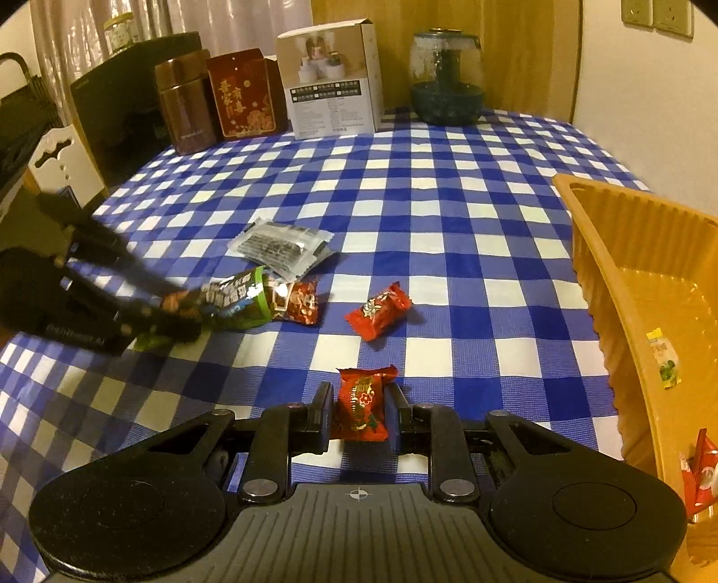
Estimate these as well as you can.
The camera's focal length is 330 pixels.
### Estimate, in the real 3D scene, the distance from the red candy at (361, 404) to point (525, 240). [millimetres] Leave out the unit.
213

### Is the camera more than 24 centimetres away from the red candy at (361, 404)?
No

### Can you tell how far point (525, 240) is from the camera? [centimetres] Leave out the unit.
25.8

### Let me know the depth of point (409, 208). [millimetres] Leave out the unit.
304

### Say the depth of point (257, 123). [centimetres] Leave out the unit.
49.7

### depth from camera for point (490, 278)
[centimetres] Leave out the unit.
23.1

